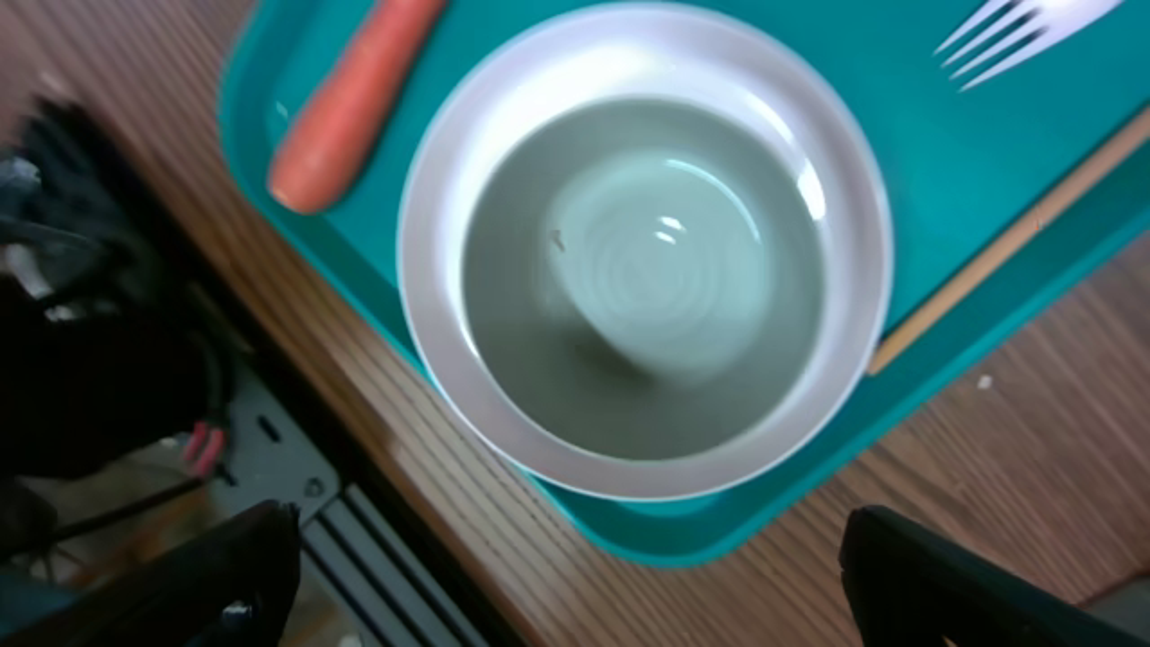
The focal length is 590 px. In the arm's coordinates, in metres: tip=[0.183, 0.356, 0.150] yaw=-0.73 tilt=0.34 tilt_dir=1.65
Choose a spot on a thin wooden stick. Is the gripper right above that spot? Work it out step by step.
Thin wooden stick: pixel (1007, 234)
Going straight down, the gripper lands at: (664, 337)
Gap right in the image ≈ 0.116 m
Gap up in the image ≈ 0.045 m
Image right, in the arm's axes = (cos(yaw), sin(yaw)) = (cos(-0.73), sin(-0.73)) = (0.745, -0.667)
Image up, in the arm's axes = (-sin(yaw), cos(yaw)) = (0.667, 0.745)
Move = gap right · image right + gap up · image up = 0.116 · (0.745, -0.667) + 0.045 · (0.667, 0.745) = (0.116, -0.044) m
Target = tip + move = (0.183, 0.356) + (0.116, -0.044) = (0.299, 0.312) m
Distance to move = √(0.116² + (-0.044)²) = 0.124 m
Lined up (within 0.02 m)? 0.124 ≥ 0.02, so no
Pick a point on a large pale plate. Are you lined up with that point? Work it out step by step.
Large pale plate: pixel (441, 389)
Going straight down, the gripper lands at: (664, 337)
Gap right in the image ≈ -0.092 m
Gap up in the image ≈ -0.025 m
Image right, in the arm's axes = (cos(yaw), sin(yaw)) = (cos(-0.73), sin(-0.73)) = (0.745, -0.667)
Image up, in the arm's axes = (-sin(yaw), cos(yaw)) = (0.667, 0.745)
Move = gap right · image right + gap up · image up = -0.092 · (0.745, -0.667) + (-0.025) · (0.667, 0.745) = (-0.085, 0.043) m
Target = tip + move = (0.183, 0.356) + (-0.085, 0.043) = (0.098, 0.399) m
Distance to move = √((-0.085)² + 0.043²) = 0.095 m
Lined up (within 0.02 m)? 0.095 ≥ 0.02, so no
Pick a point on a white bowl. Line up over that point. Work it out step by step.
White bowl: pixel (649, 270)
Going straight down, the gripper lands at: (664, 337)
Gap right in the image ≈ -0.007 m
Gap up in the image ≈ 0.027 m
Image right, in the arm's axes = (cos(yaw), sin(yaw)) = (cos(-0.73), sin(-0.73)) = (0.745, -0.667)
Image up, in the arm's axes = (-sin(yaw), cos(yaw)) = (0.667, 0.745)
Move = gap right · image right + gap up · image up = -0.007 · (0.745, -0.667) + 0.027 · (0.667, 0.745) = (0.013, 0.025) m
Target = tip + move = (0.183, 0.356) + (0.013, 0.025) = (0.196, 0.381) m
Distance to move = √(0.013² + 0.025²) = 0.028 m
Lined up before the move (within 0.02 m)? 0.028 ≥ 0.02, so no
